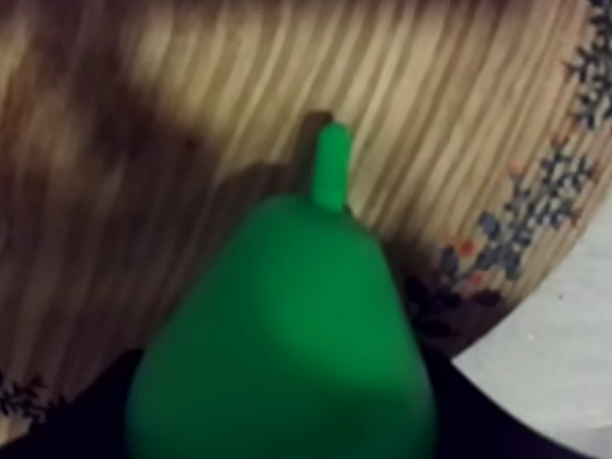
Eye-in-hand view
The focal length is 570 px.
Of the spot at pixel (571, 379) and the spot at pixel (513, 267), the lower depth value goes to the spot at pixel (513, 267).
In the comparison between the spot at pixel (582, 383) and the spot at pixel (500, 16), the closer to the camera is the spot at pixel (500, 16).
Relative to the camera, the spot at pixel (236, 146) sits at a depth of 0.125 metres.
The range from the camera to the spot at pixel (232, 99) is 0.121 metres.
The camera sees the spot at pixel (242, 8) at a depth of 0.114 metres.
